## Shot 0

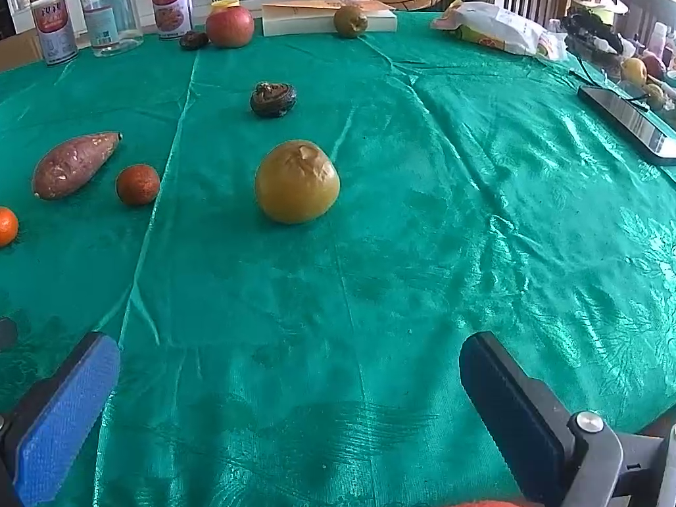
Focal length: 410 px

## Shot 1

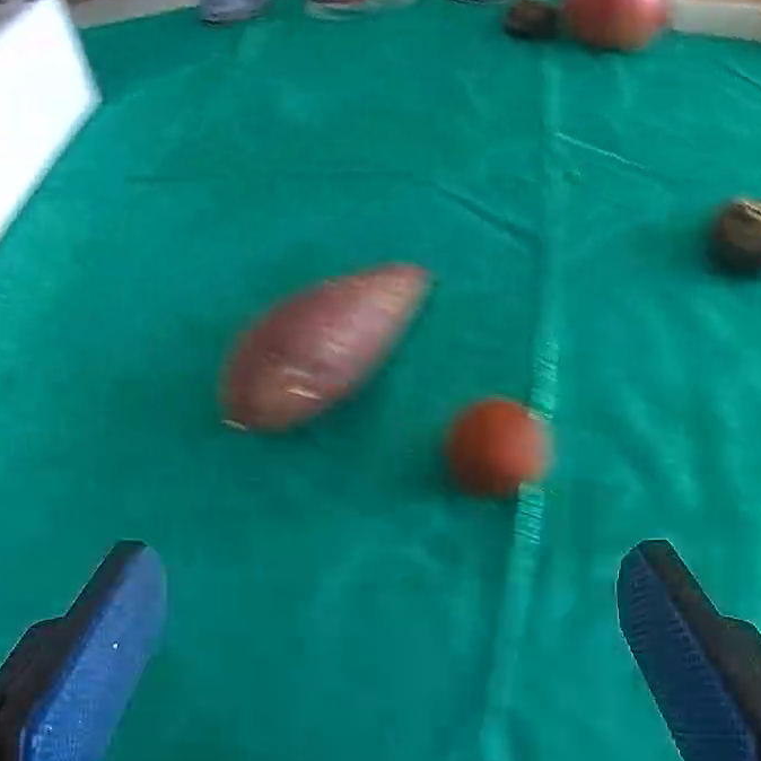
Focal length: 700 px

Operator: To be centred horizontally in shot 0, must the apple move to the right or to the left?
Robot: right
